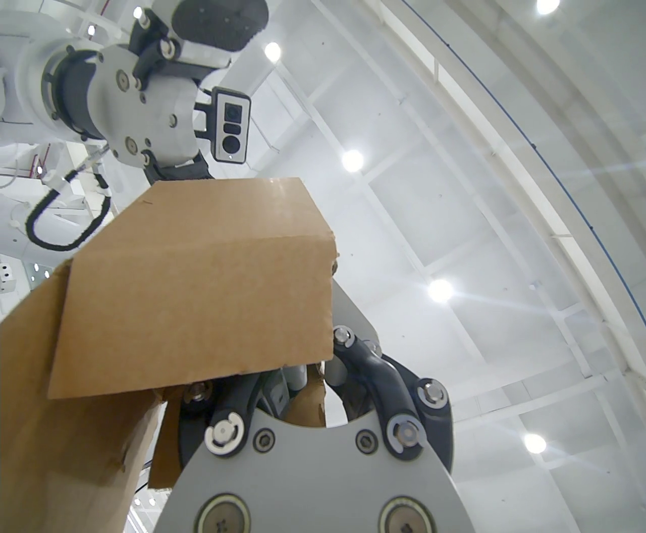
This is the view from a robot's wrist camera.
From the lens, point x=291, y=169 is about 5.5 m away.
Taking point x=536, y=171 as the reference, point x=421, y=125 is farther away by 0.7 m.
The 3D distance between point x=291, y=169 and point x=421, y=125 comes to 2.8 m.
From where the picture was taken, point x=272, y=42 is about 4.9 m away.
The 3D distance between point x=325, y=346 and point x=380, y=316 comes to 5.2 m.
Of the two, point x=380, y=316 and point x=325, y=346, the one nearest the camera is point x=325, y=346.
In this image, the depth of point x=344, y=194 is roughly 5.1 m.
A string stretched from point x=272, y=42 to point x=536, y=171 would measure 5.7 m.
